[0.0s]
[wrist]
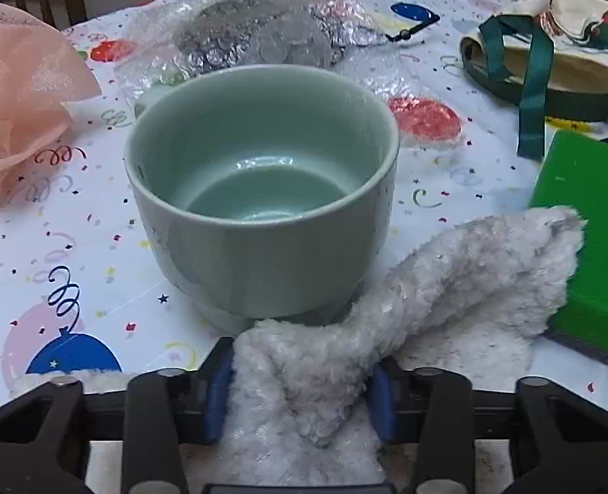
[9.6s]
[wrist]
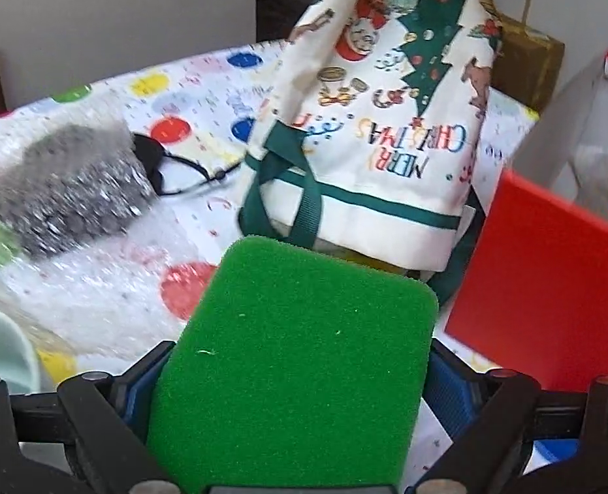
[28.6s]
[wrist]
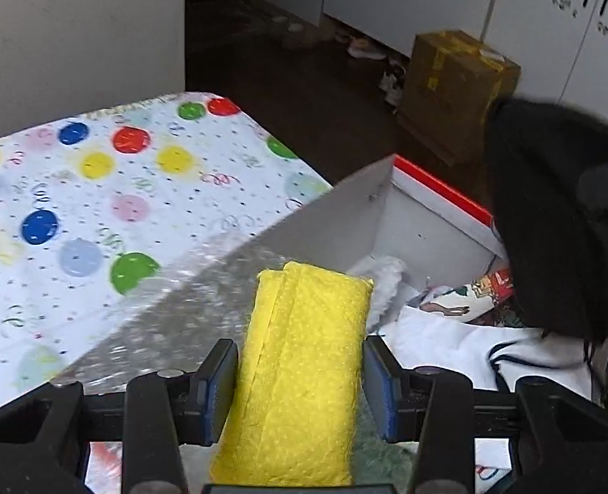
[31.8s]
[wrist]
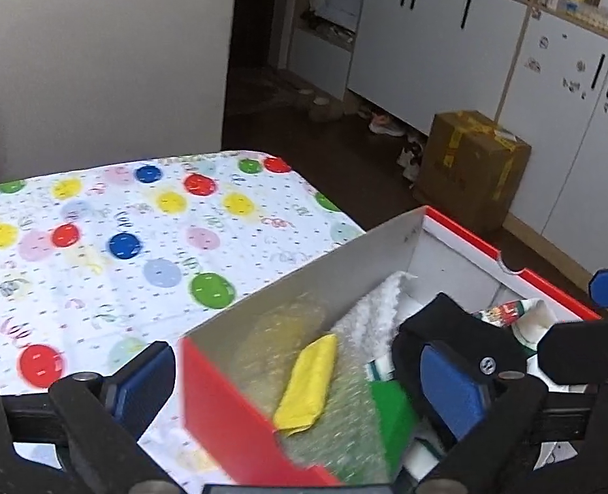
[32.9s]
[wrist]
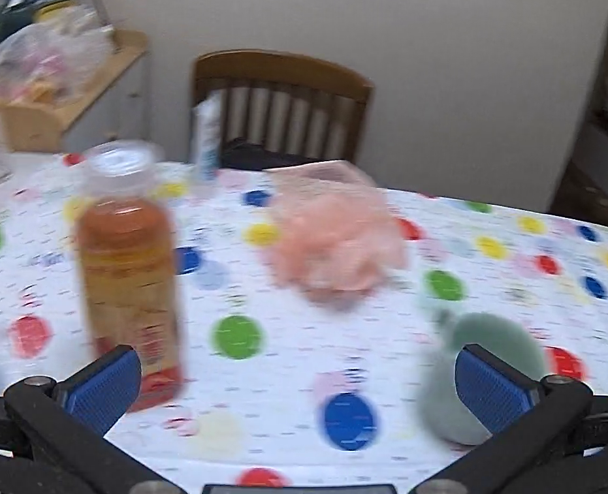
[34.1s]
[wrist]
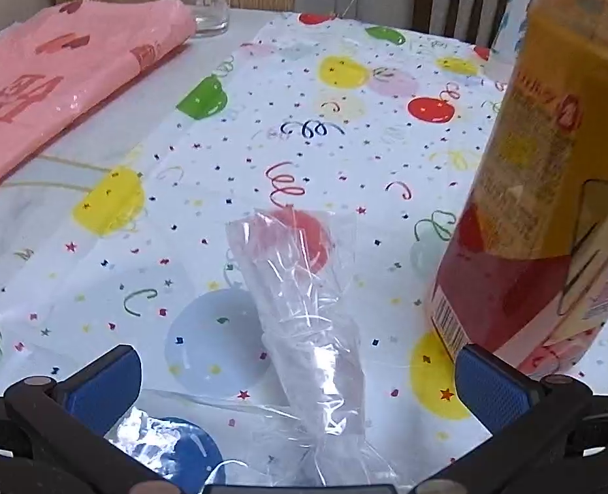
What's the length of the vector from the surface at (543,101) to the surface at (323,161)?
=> about 17.8 cm
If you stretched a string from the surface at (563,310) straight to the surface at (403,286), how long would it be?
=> about 8.7 cm
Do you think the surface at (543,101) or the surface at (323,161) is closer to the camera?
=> the surface at (543,101)
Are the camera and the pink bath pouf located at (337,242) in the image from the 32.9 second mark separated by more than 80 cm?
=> no
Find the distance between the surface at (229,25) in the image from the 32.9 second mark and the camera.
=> about 108.4 cm
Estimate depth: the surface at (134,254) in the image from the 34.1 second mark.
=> about 22.2 cm
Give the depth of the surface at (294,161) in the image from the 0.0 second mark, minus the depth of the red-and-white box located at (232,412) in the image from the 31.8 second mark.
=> -7.0 cm
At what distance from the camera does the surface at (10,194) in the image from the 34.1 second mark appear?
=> about 24.9 cm
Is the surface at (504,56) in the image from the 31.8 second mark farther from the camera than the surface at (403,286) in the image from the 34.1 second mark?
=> yes
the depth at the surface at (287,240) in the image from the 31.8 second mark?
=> about 54.5 cm
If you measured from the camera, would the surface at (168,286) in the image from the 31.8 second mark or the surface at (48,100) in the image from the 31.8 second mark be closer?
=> the surface at (168,286) in the image from the 31.8 second mark
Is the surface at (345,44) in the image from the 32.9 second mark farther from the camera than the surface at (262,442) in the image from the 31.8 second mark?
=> yes
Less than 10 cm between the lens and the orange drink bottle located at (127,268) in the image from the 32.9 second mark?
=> no
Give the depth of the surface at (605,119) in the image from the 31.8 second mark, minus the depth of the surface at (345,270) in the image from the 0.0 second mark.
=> 135.3 cm
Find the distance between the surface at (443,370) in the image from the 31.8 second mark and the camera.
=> about 12.4 cm
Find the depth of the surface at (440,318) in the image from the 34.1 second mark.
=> about 18.4 cm
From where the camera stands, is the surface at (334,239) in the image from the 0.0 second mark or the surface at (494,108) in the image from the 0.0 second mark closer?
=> the surface at (334,239) in the image from the 0.0 second mark
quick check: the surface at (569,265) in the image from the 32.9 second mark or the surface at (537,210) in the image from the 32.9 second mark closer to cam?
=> the surface at (569,265) in the image from the 32.9 second mark
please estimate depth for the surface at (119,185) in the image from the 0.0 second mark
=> about 24.1 cm
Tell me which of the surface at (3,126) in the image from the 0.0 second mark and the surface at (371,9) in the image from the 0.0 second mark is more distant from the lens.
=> the surface at (371,9) in the image from the 0.0 second mark
